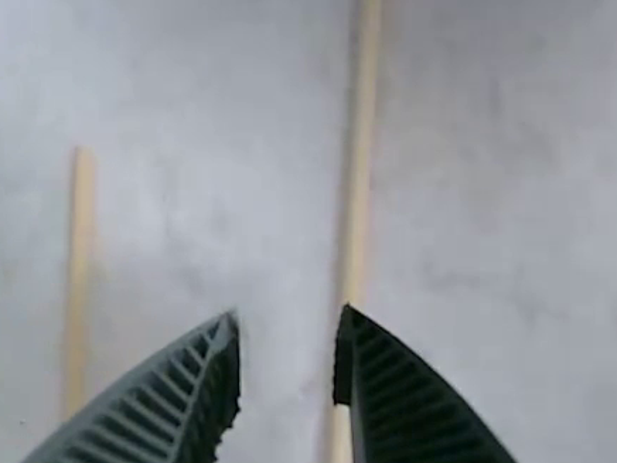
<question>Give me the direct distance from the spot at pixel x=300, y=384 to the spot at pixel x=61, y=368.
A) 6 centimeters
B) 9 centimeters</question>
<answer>A) 6 centimeters</answer>
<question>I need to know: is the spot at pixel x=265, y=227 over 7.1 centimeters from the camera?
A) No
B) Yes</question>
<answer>B) Yes</answer>
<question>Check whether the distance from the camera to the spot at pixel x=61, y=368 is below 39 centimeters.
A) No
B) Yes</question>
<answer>B) Yes</answer>
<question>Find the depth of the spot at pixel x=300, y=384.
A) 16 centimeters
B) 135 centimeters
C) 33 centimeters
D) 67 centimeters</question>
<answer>A) 16 centimeters</answer>
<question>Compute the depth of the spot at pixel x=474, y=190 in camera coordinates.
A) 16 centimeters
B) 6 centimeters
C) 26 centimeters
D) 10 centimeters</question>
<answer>A) 16 centimeters</answer>
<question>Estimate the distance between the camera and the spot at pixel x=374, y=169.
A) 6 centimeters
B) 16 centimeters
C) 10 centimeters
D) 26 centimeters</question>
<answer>B) 16 centimeters</answer>
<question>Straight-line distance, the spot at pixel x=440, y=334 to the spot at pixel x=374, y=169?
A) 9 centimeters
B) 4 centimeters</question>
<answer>B) 4 centimeters</answer>
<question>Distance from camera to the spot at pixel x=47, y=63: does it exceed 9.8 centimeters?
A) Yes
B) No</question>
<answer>A) Yes</answer>
